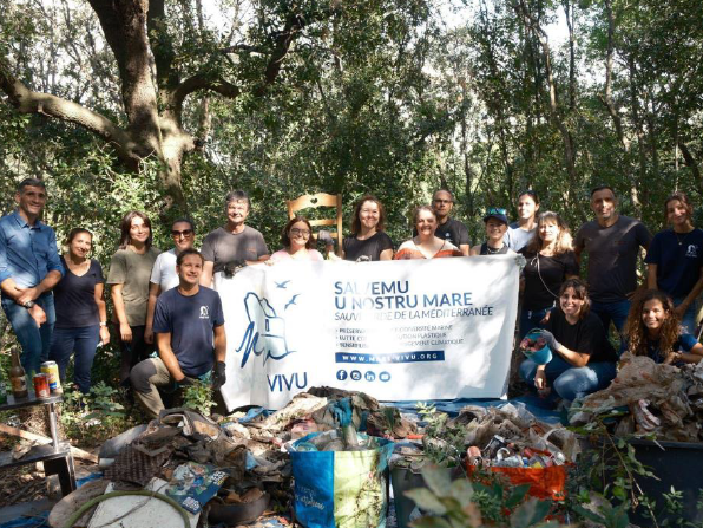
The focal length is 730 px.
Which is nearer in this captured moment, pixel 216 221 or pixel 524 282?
pixel 524 282

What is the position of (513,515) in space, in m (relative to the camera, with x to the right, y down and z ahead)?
(0.26, 0.40, 1.16)

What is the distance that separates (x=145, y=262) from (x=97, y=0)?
4466mm

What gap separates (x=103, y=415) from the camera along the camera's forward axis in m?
5.97

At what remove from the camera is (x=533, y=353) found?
552cm

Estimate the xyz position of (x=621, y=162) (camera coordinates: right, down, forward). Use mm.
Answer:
(5702, -2146, 15235)

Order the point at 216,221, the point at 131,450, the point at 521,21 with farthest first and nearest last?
the point at 521,21, the point at 216,221, the point at 131,450

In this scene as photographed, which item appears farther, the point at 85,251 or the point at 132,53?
the point at 132,53

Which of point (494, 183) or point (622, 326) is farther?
point (494, 183)

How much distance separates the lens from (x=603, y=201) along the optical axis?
5850 millimetres

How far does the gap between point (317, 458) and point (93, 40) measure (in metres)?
18.4

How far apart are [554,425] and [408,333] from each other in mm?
2290

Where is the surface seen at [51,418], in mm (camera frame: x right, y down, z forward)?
(-1848, 954, 4555)

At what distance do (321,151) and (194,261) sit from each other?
323 inches

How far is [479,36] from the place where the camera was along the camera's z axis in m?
15.7

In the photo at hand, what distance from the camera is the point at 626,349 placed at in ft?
17.0

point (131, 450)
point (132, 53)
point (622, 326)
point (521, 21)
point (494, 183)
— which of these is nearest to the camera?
point (131, 450)

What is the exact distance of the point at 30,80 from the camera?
14.2 m

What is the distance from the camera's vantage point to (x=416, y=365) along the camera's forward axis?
631cm

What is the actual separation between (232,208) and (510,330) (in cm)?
263

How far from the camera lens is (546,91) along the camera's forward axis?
15.7 meters

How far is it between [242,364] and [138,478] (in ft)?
7.62

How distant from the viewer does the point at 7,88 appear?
8.80 metres
